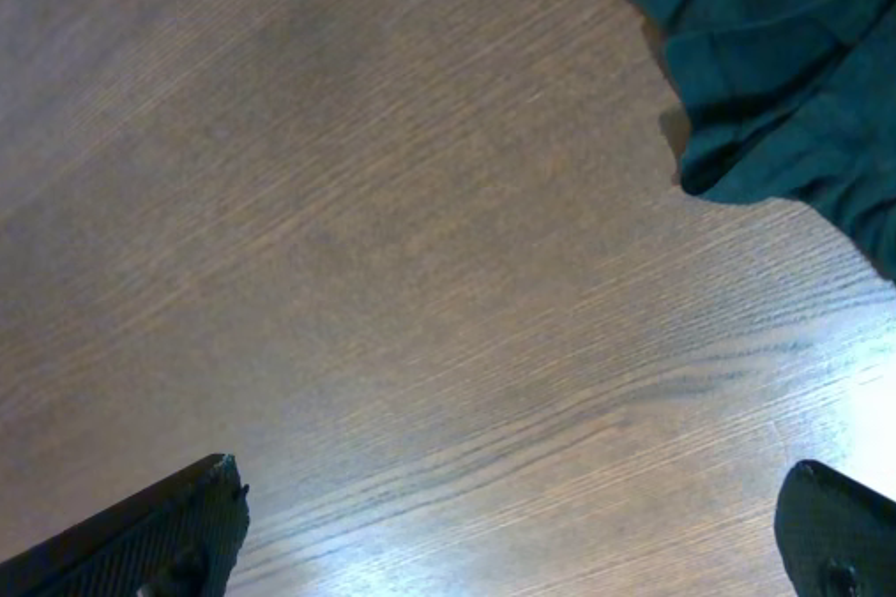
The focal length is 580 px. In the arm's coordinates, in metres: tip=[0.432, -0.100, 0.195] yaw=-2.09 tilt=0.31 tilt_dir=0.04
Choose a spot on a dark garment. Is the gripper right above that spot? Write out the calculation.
Dark garment: pixel (879, 76)
Where the gripper would land: (580, 281)
Gap right in the image: about 0.125 m
Gap up in the image: about 0.094 m
Image right, in the arm's axes = (cos(yaw), sin(yaw)) = (cos(-2.09), sin(-2.09)) = (-0.496, -0.868)
Image up, in the arm's axes = (-sin(yaw), cos(yaw)) = (0.868, -0.496)
Move = gap right * image right + gap up * image up = 0.125 * (-0.496, -0.868) + 0.094 * (0.868, -0.496) = (0.020, -0.155) m
Target = tip + move = (0.432, -0.100) + (0.020, -0.155) = (0.452, -0.255) m
Length of the move = sqrt(0.020^2 + (-0.155)^2) = 0.156 m
Lined up (within 0.02 m)? 0.156 >= 0.02, so no
